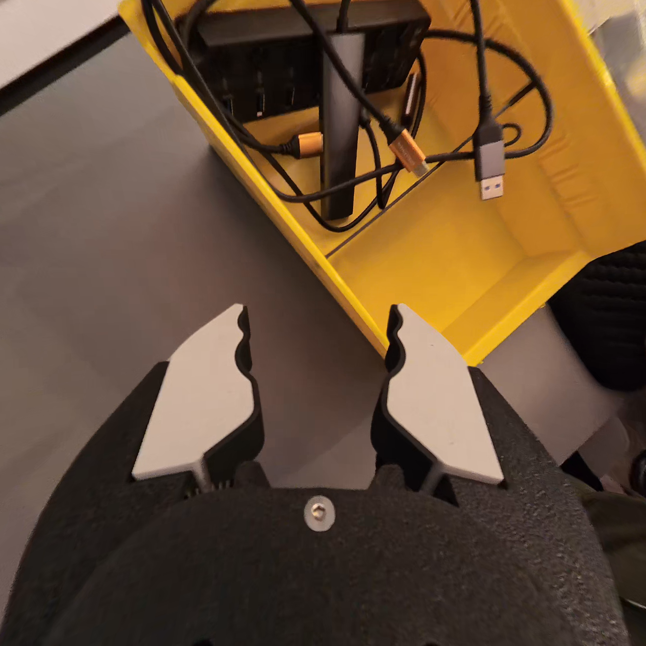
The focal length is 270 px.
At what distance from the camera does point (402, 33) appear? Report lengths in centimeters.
Maybe 18.5 centimeters.
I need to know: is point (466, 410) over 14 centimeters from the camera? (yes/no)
No
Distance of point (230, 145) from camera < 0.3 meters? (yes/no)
Yes
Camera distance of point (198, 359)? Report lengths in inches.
Depth: 3.5 inches.
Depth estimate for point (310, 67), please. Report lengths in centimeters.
Close to 17.2 centimeters.
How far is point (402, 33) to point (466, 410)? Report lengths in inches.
Best guess: 9.8 inches.
